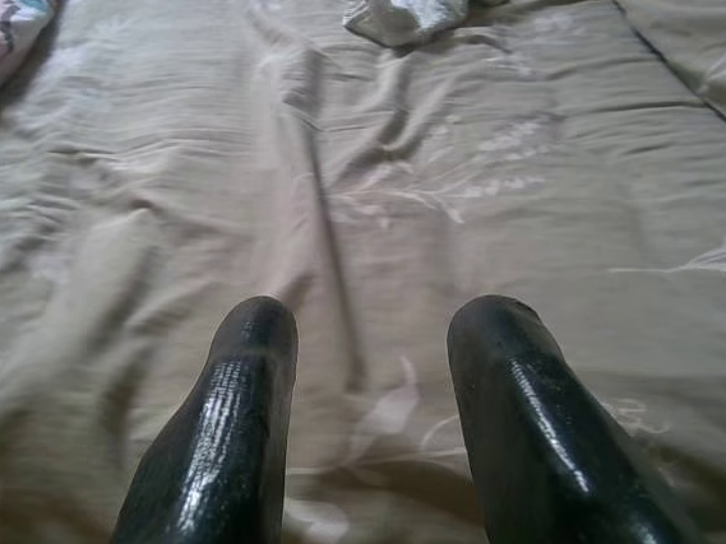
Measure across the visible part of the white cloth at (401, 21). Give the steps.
Actual size ≈ 12.2 cm
Endpoints: (343, 21), (461, 21)
Size in the image = 461 - 343 = 118 px
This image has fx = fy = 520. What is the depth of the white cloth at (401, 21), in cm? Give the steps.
Depth = focal length · actual size / size in the image = 520 · 12.2 / 118 = 53.8 cm
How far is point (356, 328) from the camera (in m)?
0.296
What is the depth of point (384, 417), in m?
0.259
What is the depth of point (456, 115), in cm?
44.7
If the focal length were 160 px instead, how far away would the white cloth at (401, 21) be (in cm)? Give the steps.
Depth = focal length · actual size / size in the image = 160 · 12.2 / 118 = 16.5 cm
